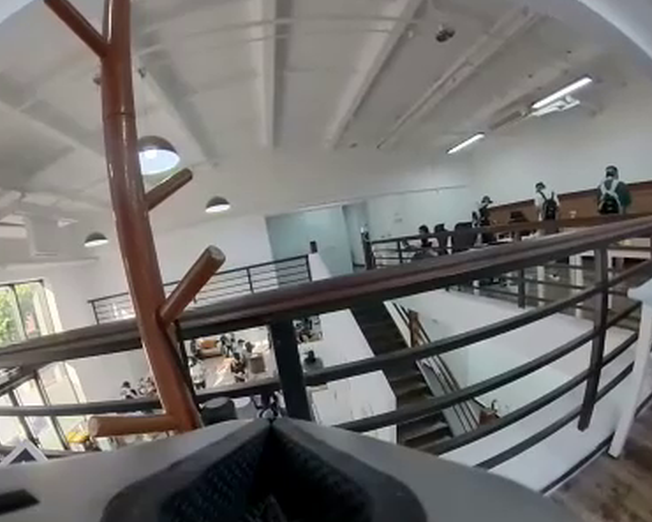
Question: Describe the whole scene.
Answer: The view is from an upper level of a bright indoor space with white walls and a white beamed ceiling, looking over a dark metal railing. A staircase and a lower floor with people and furniture are visible below, and several people are on the upper level at the right. A brown branching post stands at the left, and part of a grey and black device is at the bottom.

Question: How long would a straight line from the point at (263, 261) to the railing located at (448, 281) be?
Answer: Around 6.09 metres.

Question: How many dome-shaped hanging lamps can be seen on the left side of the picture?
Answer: There are three dome-shaped hanging lamps.

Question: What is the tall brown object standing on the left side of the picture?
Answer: It is a brown post with short peg-like branches, resembling a coat rack.

